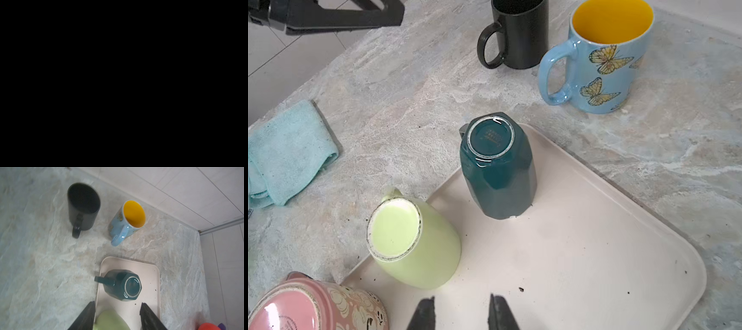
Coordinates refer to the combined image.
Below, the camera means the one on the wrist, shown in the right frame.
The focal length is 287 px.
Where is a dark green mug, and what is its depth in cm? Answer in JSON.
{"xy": [497, 170], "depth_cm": 27.6}
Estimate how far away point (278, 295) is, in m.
0.248
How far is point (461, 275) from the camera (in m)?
0.337
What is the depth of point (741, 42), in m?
0.396
